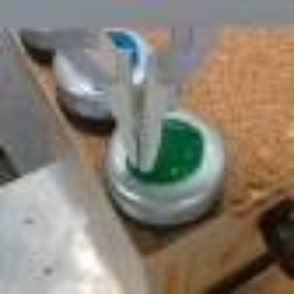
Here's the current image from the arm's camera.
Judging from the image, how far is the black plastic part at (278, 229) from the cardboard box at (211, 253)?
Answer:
Straight line: 0.053 m.
